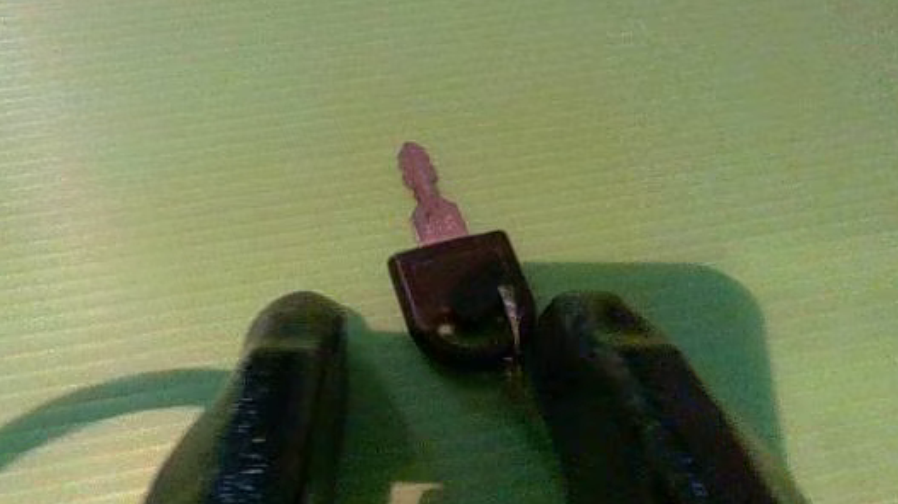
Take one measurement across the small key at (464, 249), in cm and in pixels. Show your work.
Real size ≈ 2.1 cm
Opposite edges: (392, 280), (505, 233)
Apparent size = √((505 − 392)² + (280 − 233)²) = 122 px
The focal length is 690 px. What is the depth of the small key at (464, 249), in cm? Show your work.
Depth = focal length × real size / apparent size = 690 × 2.1 / 122 = 11.9 cm
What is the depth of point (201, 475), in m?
0.06
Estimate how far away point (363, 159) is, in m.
0.12
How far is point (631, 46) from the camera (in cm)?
13.8
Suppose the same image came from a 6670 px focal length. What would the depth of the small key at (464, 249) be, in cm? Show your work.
Depth = focal length × real size / apparent size = 6670 × 2.1 / 122 = 114.8 cm
